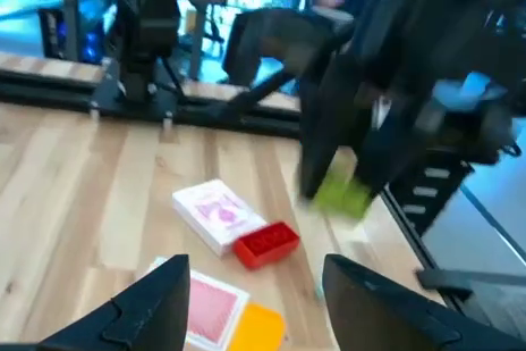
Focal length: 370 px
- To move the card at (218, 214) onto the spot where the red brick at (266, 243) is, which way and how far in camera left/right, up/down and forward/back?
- 0.050 m right, 0.029 m down, 0.025 m back
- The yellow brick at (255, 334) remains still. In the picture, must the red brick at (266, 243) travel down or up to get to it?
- down
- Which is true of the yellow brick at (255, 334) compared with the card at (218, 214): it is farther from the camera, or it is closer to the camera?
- closer
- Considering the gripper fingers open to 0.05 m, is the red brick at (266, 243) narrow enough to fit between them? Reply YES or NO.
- YES
